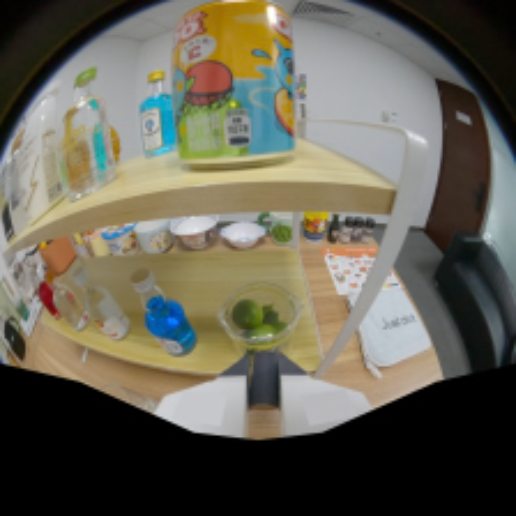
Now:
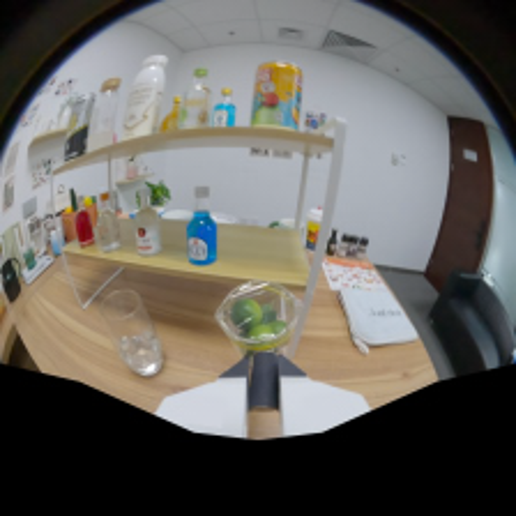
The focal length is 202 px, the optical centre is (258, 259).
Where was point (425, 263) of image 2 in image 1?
[424, 219]
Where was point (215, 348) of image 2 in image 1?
hidden
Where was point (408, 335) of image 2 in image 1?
[422, 346]
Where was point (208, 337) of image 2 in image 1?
hidden
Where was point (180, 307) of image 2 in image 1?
hidden
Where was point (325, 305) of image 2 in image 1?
[334, 319]
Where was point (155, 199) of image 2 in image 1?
hidden
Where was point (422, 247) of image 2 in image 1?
[421, 204]
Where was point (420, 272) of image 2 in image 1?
[420, 229]
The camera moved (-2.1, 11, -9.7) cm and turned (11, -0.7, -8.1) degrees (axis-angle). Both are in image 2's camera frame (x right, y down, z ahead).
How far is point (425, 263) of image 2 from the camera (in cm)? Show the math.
In image 1: (424, 219)
Lens distortion: too large to triangulate
Depth ~ 211.4 cm
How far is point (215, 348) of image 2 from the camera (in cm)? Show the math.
In image 1: hidden, so can't triangulate
Depth ~ 31.9 cm
